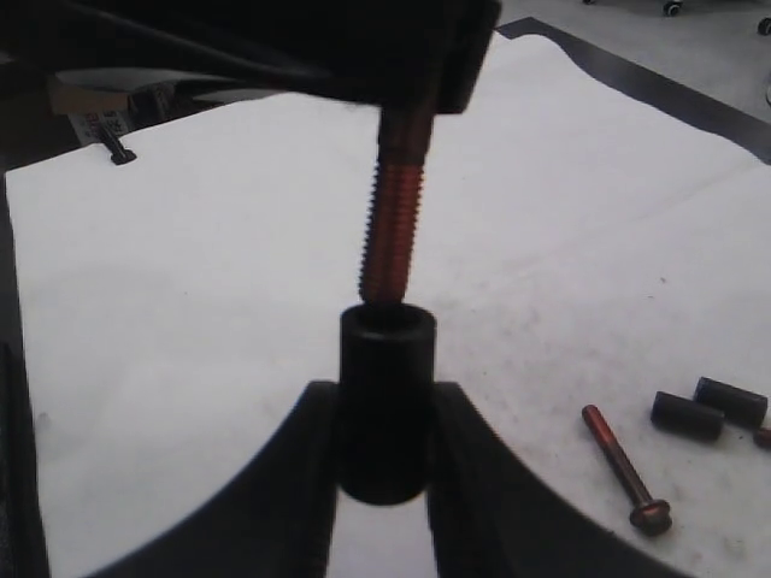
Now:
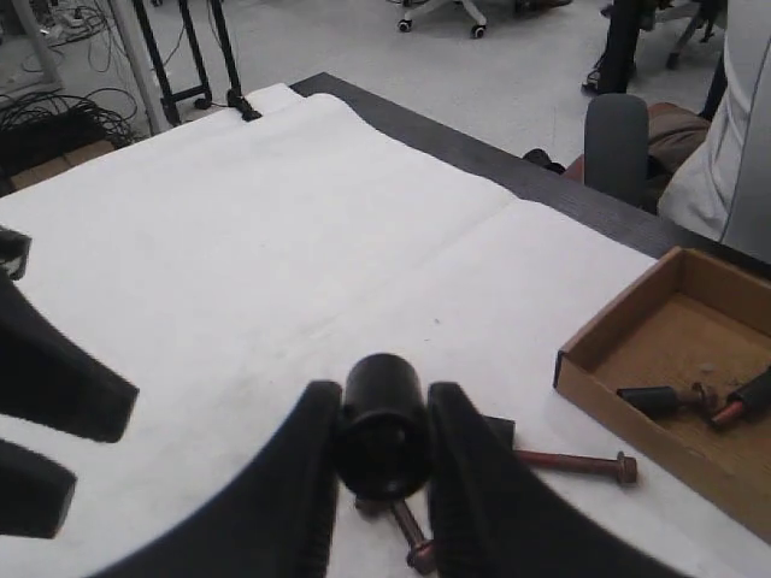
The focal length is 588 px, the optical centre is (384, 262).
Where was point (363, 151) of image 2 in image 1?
[576, 97]
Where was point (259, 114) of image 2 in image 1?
hidden
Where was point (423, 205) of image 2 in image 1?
[646, 158]
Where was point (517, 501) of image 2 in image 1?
on the gripper
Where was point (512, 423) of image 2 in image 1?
[762, 398]
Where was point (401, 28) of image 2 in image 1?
[584, 1]
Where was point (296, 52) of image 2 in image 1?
hidden
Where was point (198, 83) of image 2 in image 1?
hidden
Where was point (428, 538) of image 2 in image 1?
[654, 499]
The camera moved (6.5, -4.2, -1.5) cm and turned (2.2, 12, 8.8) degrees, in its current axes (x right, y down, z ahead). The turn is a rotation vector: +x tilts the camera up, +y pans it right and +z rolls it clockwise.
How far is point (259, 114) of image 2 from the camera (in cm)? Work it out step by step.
Match in image 1: hidden, so can't triangulate
Estimated depth ≈ 75.0 cm
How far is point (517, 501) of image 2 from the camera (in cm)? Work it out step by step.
Match in image 1: it moves with the camera, so can't triangulate
Estimated depth ≈ 7.6 cm
